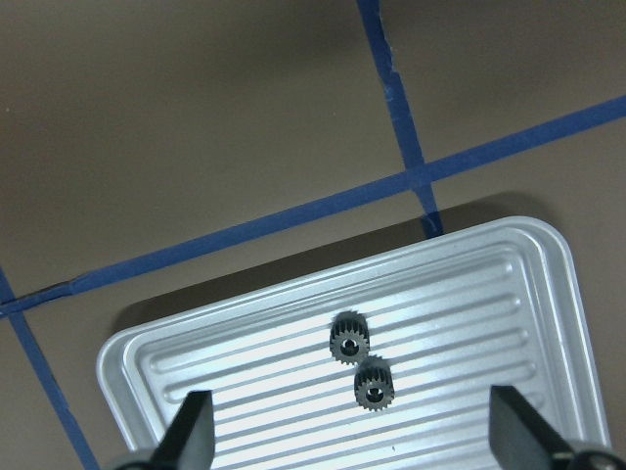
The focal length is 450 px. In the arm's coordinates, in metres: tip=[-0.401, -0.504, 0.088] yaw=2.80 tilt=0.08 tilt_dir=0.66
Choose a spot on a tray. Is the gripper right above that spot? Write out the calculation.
Tray: pixel (549, 255)
Where the gripper would land: (344, 312)
Gap right in the image ≈ 0.103 m
Gap up in the image ≈ 0.031 m
Image right, in the arm's axes = (cos(yaw), sin(yaw)) = (cos(2.80), sin(2.80)) = (-0.942, 0.335)
Image up, in the arm's axes = (-sin(yaw), cos(yaw)) = (-0.335, -0.942)
Move = gap right × image right + gap up × image up = 0.103 × (-0.942, 0.335) + 0.031 × (-0.335, -0.942) = (-0.107, 0.005) m
Goal = tip + move = (-0.401, -0.504) + (-0.107, 0.005) = (-0.508, -0.499) m
Distance to move = √((-0.107)² + 0.005²) = 0.107 m
Lined up (within 0.02 m)? 0.107 ≥ 0.02, so no
